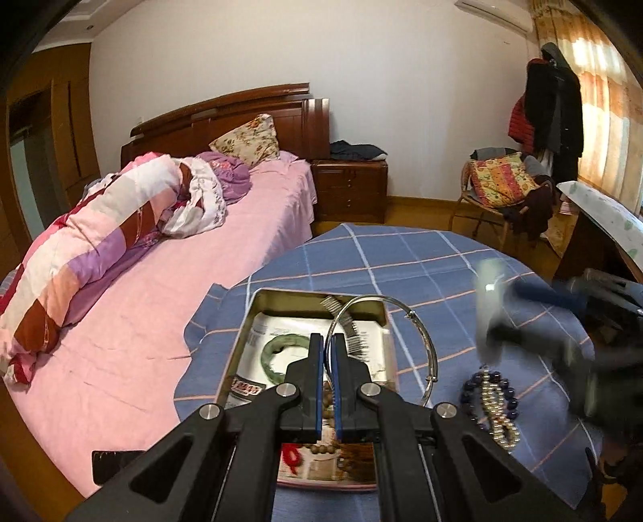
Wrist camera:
Does the camera see the cushion @ (502,185) at a greater distance than the nightstand @ (349,192)?
No.
How far away from the viewer does the open metal tin @ (240,341) sit?
The distance from the camera to the open metal tin @ (240,341) comes out to 0.2m.
Distance from camera to the blue checked tablecloth @ (402,257): does it exceed 0.2m?
Yes.
i need the depth for point (404,130)
The depth of point (404,130) is 1.7m.
So which is further, point (285,267) or the pink bed @ (160,281)?
For point (285,267) versus the pink bed @ (160,281), the deeper object is the pink bed @ (160,281).
How far from the camera would you say point (277,172) is?
The camera sees point (277,172) at a depth of 1.4m.
what's the real distance the cushion @ (502,185) to the pink bed @ (160,281)
The 3D distance between the cushion @ (502,185) and the pink bed @ (160,281) comes to 1.7m.
checking depth order, point (189,228) or point (369,178) nearer the camera?
For point (189,228) versus point (369,178), closer to the camera is point (189,228).
